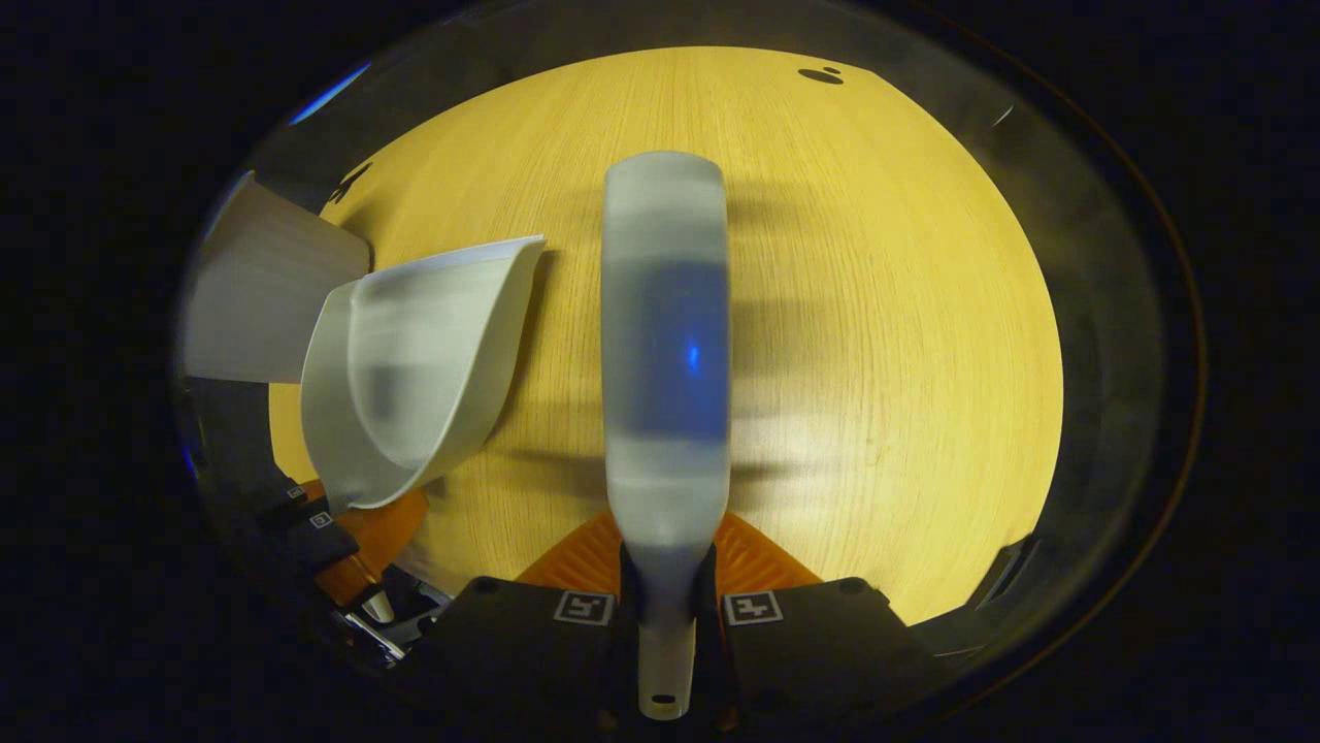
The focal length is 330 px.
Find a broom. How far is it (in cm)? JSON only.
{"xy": [666, 351], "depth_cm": 8.0}
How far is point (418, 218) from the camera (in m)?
0.205
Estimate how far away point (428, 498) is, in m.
0.175
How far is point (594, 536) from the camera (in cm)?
10.3
